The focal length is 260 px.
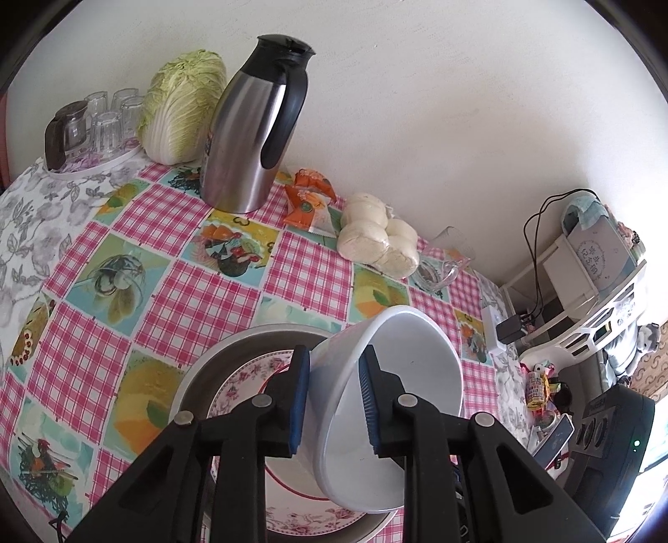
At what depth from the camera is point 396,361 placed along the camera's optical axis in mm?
166

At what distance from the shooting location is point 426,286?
1.533 feet

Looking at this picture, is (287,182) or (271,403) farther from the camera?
(287,182)

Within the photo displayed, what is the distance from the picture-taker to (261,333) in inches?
9.16

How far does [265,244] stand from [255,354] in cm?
19.2

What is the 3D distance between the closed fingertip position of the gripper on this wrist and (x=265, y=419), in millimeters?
62

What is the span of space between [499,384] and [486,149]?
50.9cm

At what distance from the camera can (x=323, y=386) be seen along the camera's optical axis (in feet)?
0.33

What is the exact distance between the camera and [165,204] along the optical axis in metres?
0.32

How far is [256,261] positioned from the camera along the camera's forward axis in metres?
0.34

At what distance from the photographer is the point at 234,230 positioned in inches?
13.93

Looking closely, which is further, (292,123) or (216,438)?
(292,123)

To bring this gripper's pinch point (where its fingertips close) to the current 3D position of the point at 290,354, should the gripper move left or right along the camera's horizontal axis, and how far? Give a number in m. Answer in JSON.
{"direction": "left", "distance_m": 0.041}

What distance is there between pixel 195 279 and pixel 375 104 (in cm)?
43.7

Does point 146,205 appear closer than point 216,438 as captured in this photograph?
No

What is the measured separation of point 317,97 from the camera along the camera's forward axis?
15.45 inches

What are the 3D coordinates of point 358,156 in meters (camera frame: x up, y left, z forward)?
(0.275, -0.052, 0.488)

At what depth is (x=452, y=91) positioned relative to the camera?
1.133 feet

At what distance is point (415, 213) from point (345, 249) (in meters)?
0.29

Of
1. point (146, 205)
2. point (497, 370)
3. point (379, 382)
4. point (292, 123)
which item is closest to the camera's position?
point (379, 382)

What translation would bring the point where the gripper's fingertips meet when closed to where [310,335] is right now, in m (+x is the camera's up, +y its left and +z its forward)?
(-0.014, 0.022, 0.126)

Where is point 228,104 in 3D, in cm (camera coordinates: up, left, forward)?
(23.4, 13.4, 24.7)

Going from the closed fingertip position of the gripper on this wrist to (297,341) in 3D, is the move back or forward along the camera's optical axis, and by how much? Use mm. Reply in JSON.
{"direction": "forward", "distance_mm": 117}

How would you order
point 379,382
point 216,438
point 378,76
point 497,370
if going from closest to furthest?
point 216,438 < point 379,382 < point 378,76 < point 497,370

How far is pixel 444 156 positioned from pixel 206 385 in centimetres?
57.0

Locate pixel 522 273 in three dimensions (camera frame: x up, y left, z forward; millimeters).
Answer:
(43, -597, 648)

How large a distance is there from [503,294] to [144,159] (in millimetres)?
1012
